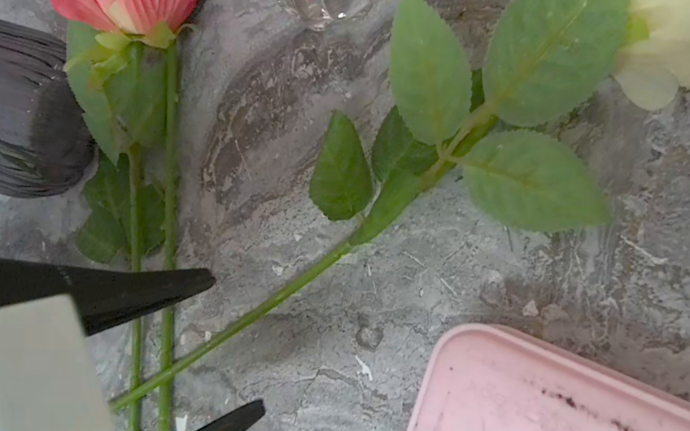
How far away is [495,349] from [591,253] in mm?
53

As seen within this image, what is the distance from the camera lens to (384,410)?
24.0 cm

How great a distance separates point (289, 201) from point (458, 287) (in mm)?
106

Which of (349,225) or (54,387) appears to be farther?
(349,225)

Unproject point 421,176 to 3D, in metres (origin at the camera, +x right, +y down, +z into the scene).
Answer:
(0.031, -0.014, 0.216)

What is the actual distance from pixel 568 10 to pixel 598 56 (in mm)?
17

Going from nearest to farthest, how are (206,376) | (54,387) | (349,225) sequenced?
(54,387) < (349,225) < (206,376)

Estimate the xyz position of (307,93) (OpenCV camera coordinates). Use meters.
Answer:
(-0.018, -0.058, 0.294)

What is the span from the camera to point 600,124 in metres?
0.204

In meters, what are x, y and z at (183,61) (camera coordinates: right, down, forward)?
(-0.097, -0.087, 0.359)

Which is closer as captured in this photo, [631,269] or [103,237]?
[631,269]

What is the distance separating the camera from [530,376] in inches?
6.87

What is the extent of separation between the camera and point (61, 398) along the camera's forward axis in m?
0.113

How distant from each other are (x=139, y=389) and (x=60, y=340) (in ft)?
0.729

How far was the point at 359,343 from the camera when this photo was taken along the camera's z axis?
0.253 meters

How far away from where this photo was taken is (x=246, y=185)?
312mm

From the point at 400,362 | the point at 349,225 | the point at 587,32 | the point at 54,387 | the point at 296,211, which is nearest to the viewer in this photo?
the point at 54,387

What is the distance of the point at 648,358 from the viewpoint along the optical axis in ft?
0.590

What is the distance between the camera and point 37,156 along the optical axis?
375mm

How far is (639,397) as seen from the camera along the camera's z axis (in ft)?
0.508

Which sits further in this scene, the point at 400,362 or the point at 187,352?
the point at 187,352

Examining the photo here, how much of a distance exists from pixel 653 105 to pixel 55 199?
0.395m

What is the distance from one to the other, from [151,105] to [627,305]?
28.2 centimetres
